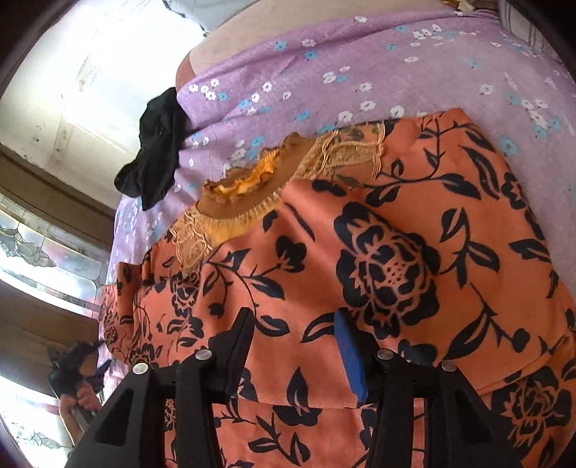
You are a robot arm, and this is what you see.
- I'm wondering how far the point at (279, 138) is from the point at (242, 327). [centimeters]
- approx. 23.6 cm
- Guess how far the point at (368, 280) is from the lens. [centimeters]
- approx. 11.3 cm
- For this photo, is the point at (199, 151) or the point at (242, 327) closer to the camera?
- the point at (242, 327)
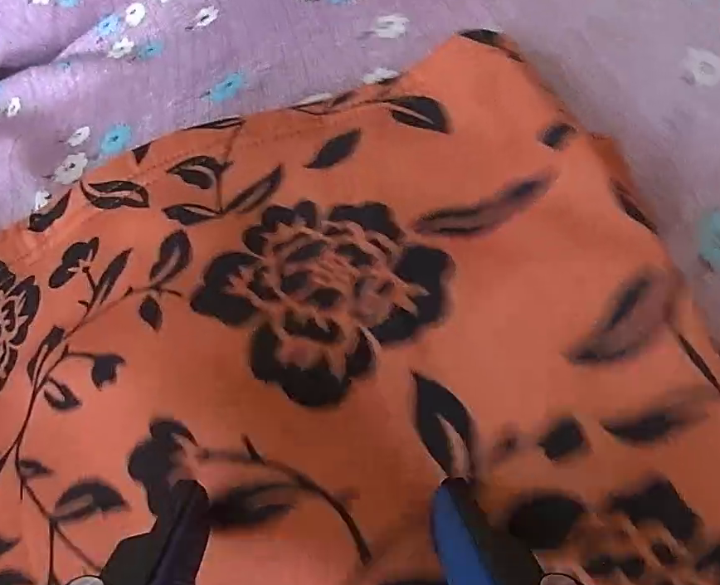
- I'm wondering how far the point at (493, 162) is from the point at (141, 195). [centimeters]
- approx. 13.3 cm
- Guess how far the point at (95, 528) is from the lens. [centimeters]
- approx. 12.4 cm
- For this photo, is the point at (493, 162) or the point at (141, 195) closer to the camera?
- the point at (493, 162)
